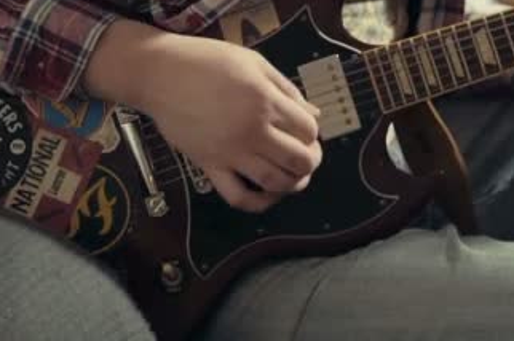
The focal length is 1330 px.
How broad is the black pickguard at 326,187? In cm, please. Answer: roughly 22.9cm
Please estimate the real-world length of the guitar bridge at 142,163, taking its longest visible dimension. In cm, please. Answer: roughly 9.6cm
